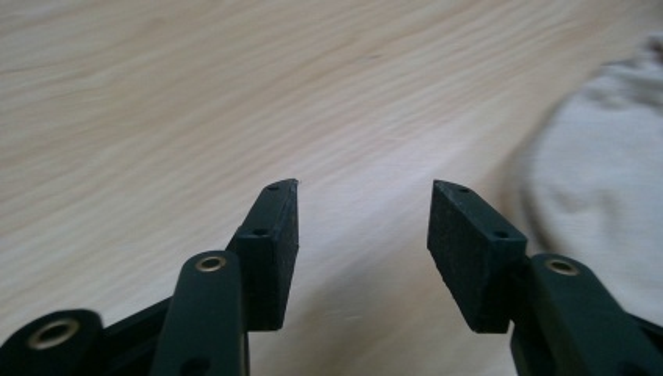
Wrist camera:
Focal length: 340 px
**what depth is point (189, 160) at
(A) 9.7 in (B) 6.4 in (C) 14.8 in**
B

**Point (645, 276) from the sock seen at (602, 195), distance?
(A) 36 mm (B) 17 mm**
A

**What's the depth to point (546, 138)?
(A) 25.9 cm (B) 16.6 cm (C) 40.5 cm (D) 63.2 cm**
B

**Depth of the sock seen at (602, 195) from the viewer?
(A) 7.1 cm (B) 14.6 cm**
B

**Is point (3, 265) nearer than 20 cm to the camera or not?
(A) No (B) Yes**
B

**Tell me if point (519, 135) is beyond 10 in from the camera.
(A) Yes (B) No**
B

